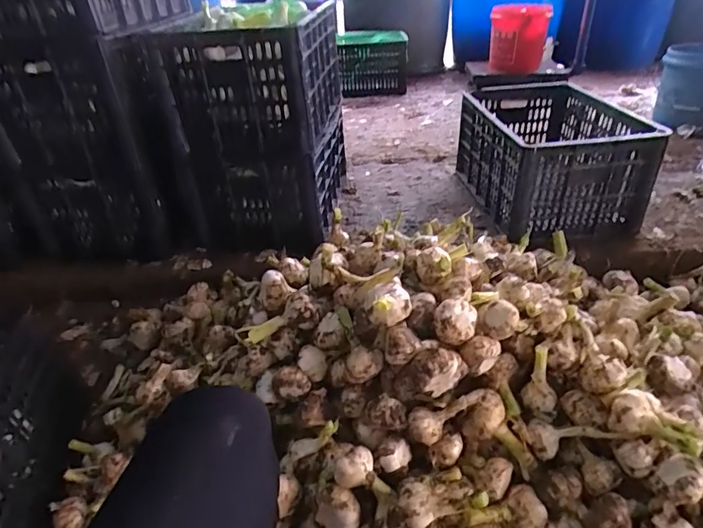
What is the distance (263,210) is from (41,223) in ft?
1.60

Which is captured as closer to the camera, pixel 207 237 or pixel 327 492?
pixel 327 492

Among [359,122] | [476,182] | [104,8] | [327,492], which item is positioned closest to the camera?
[327,492]

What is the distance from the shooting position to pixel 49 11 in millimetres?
768

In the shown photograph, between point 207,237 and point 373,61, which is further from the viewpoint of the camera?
point 373,61

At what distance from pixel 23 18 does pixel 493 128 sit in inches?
38.03

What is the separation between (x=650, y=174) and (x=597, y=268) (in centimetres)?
21.9

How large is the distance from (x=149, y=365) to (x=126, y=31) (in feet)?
2.06

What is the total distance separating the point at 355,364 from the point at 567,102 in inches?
46.12

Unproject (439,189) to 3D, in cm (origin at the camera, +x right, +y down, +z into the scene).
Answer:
(25.3, -21.4, 132.4)

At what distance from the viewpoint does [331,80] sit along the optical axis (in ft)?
4.18

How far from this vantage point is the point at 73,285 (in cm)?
106.0

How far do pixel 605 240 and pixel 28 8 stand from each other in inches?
46.88

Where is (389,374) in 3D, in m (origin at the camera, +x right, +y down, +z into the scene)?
(0.048, 0.139, 0.580)

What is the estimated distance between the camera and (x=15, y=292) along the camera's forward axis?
109.0 cm

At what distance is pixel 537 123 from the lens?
136.4 cm

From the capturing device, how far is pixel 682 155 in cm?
145.7

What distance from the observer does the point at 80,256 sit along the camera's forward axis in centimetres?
106.2

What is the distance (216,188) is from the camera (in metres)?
1.03

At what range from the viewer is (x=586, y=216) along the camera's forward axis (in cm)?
100.3

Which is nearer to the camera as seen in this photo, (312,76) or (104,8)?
(104,8)

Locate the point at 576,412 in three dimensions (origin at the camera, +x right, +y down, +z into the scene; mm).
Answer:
(261, 172, 533)

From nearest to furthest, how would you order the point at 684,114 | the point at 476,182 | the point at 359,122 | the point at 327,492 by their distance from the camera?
the point at 327,492
the point at 476,182
the point at 684,114
the point at 359,122
